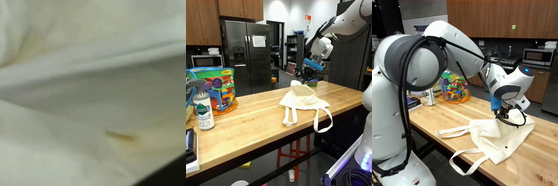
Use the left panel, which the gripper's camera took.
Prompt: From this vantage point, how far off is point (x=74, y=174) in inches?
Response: 11.5

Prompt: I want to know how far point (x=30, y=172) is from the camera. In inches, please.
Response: 11.3

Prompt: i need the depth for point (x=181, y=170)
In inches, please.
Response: 4.3

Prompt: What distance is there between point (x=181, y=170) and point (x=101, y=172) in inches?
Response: 7.3

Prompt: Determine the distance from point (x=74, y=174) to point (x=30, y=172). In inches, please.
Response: 1.0

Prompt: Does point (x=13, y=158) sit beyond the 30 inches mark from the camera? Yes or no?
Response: no

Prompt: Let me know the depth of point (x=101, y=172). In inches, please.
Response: 11.5

